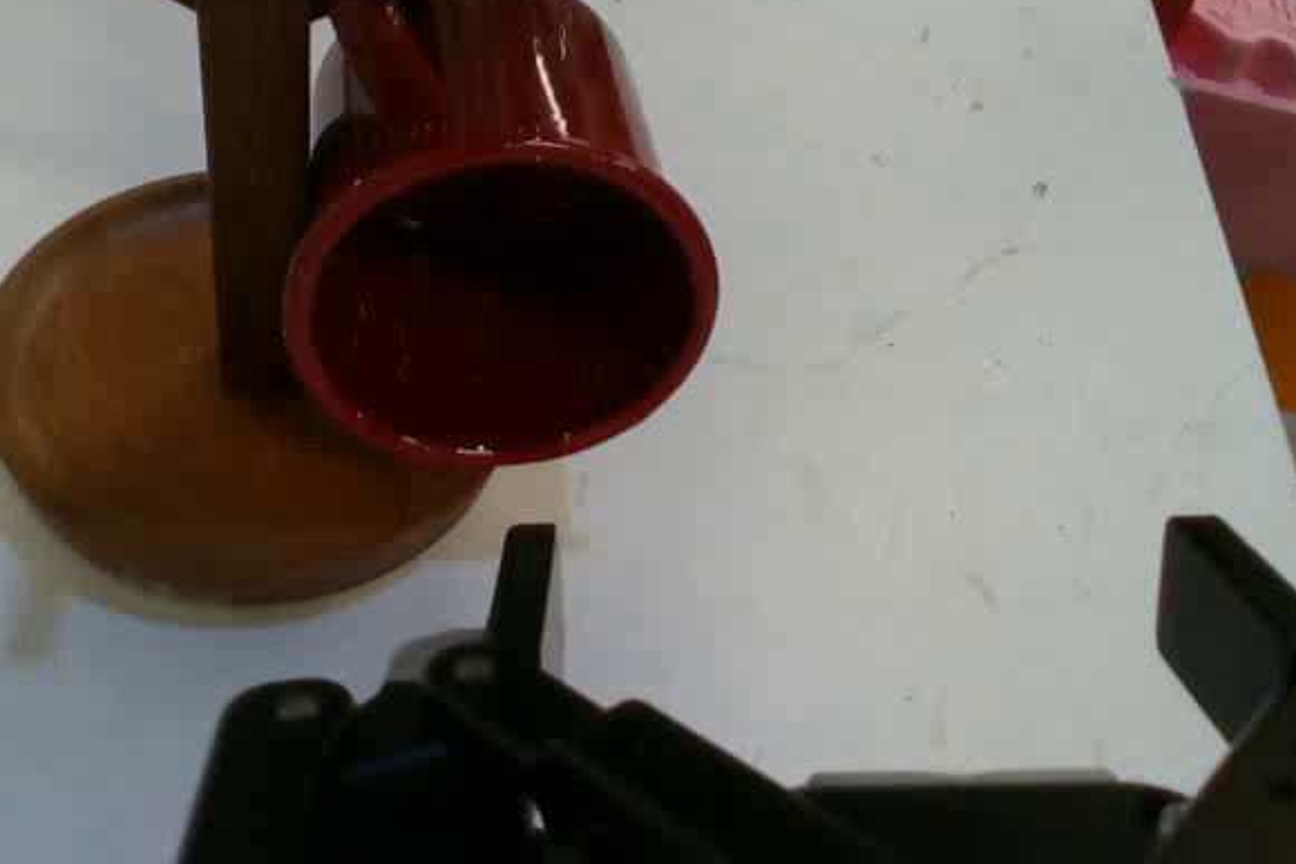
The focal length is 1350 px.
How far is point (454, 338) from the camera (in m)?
0.367
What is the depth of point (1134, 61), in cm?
58.6
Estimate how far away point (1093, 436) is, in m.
0.435
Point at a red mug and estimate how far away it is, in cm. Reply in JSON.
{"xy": [501, 289], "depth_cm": 38.3}
